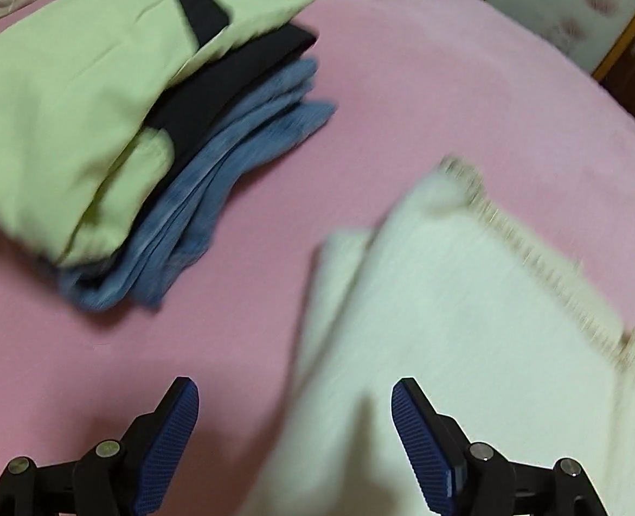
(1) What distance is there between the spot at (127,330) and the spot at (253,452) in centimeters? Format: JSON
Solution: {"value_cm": 11.7}
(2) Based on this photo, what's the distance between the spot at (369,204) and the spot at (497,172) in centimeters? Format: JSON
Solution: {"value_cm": 17.7}
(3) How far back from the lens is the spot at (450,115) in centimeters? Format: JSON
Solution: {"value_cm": 37.4}
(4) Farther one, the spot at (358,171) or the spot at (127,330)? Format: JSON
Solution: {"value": "spot at (358,171)"}
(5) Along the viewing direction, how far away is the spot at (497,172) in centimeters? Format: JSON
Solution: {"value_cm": 33.1}
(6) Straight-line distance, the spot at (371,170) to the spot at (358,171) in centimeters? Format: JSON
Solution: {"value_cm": 1.2}
